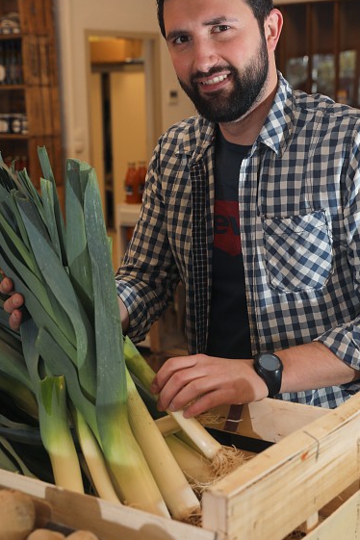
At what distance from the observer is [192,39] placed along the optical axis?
1686 mm

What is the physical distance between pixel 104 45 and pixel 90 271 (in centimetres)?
895

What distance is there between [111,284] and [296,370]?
39 centimetres

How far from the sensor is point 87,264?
4.22 feet

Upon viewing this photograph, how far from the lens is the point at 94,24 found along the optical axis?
762 cm

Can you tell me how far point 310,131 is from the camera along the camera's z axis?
1.72 meters

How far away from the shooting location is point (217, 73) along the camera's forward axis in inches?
66.3

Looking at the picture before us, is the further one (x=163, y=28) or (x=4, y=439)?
(x=163, y=28)

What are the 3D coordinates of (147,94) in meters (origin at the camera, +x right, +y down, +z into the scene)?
(-0.32, -1.75, 8.23)

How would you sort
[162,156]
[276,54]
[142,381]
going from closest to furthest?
[142,381] → [162,156] → [276,54]

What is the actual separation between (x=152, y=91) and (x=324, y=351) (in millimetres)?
7057

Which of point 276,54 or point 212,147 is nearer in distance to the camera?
point 212,147

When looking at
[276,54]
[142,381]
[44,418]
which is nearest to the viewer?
[44,418]

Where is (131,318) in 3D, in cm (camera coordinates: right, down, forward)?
(-11, 11, 185)

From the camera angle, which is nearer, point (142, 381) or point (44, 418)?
point (44, 418)

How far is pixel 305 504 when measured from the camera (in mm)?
1035

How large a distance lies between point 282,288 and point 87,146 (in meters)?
6.06

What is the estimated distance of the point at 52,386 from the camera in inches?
47.4

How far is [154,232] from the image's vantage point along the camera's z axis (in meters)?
2.03

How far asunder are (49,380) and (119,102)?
30.2ft

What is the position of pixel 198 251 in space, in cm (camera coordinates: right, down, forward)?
(4, -4, 188)

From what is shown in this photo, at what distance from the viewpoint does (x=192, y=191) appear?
1914mm

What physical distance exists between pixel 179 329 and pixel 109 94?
6.34m
